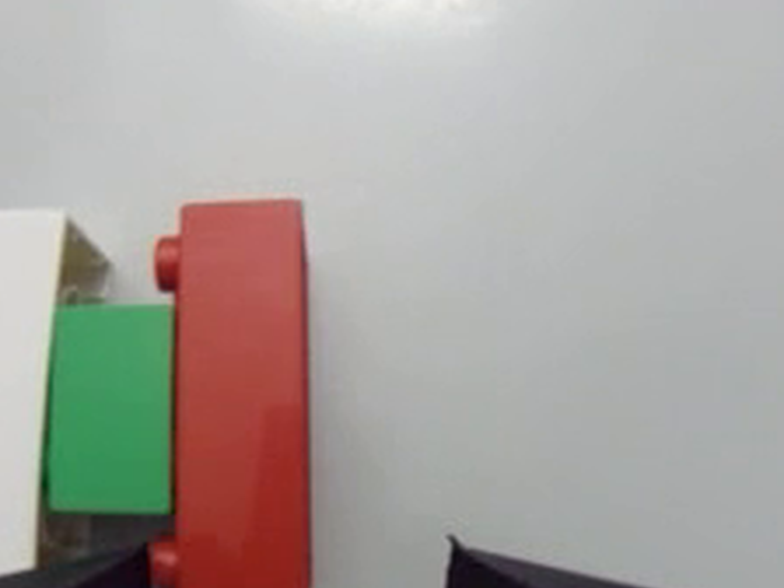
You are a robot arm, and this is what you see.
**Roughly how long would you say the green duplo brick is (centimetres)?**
3.1cm.

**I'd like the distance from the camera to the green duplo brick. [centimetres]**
11.5cm.

